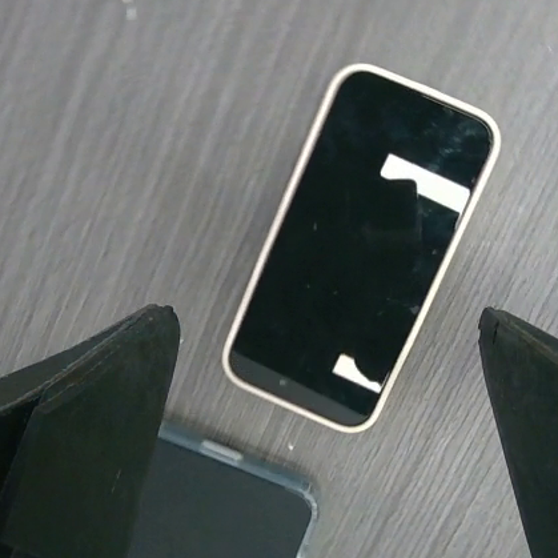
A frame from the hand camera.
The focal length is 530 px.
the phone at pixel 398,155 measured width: 7.5cm.
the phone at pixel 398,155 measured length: 15.1cm.
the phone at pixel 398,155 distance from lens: 21.9cm.
